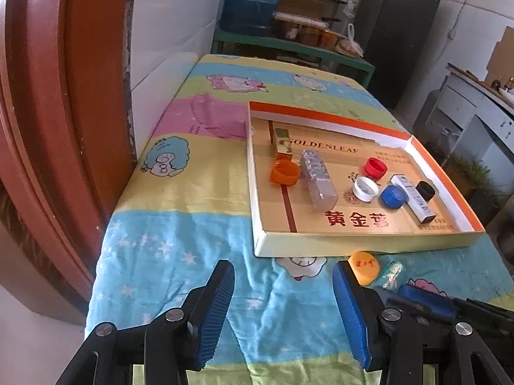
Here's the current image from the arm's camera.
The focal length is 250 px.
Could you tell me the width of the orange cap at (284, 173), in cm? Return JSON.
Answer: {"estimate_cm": 3.0}
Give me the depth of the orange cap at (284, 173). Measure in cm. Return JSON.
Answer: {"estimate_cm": 27.3}
